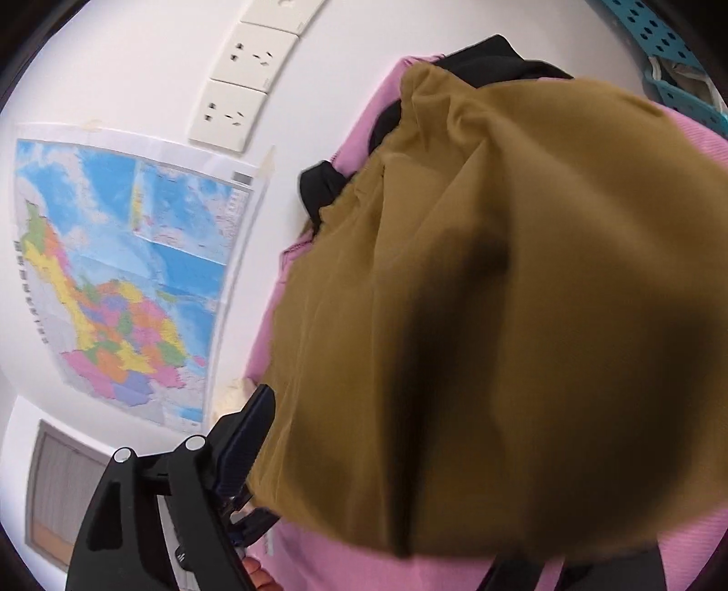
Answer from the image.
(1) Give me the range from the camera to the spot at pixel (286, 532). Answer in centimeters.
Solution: Roughly 29.0 centimeters from the viewpoint.
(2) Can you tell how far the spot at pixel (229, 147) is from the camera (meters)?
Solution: The depth is 0.279 meters.
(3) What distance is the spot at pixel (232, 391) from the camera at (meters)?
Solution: Maybe 0.516 meters.
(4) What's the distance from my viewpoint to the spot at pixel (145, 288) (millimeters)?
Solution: The camera is 393 millimeters from the spot at pixel (145, 288).
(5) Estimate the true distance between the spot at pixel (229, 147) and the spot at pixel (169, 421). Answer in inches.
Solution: ~35.1 inches
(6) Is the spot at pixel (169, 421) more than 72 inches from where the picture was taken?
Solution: No
